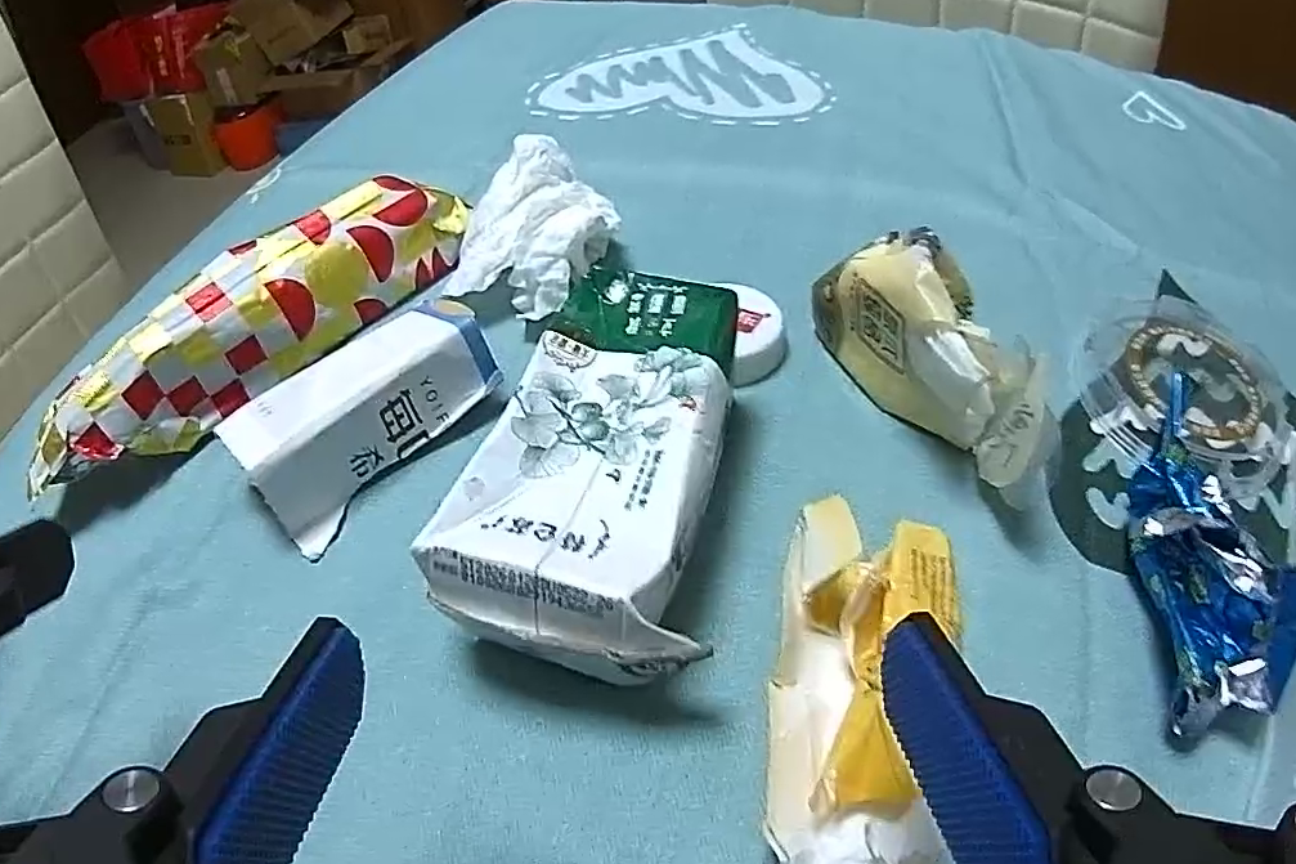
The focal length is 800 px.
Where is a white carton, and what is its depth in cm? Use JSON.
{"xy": [556, 549], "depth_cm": 16.4}
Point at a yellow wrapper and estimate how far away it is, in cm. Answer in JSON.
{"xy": [906, 578], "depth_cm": 17.2}
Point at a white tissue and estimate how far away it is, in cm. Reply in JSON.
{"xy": [542, 229], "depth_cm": 27.0}
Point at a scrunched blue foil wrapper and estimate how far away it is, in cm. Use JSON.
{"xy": [1236, 613], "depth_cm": 14.9}
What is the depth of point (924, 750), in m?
0.096
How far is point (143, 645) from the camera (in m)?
0.194
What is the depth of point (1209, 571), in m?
0.159
